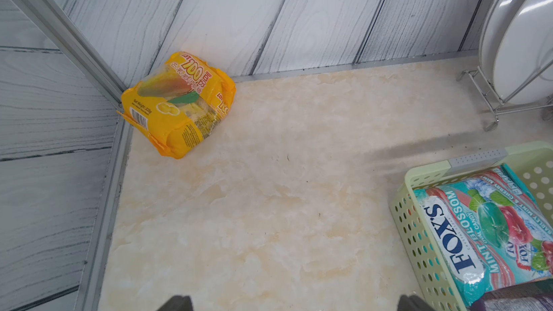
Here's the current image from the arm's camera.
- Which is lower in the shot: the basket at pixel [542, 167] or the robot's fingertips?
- The robot's fingertips.
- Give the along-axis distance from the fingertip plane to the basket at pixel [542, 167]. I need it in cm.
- 21.4 cm.
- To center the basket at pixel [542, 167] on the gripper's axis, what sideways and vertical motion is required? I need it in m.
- Right by 0.346 m; down by 0.040 m.
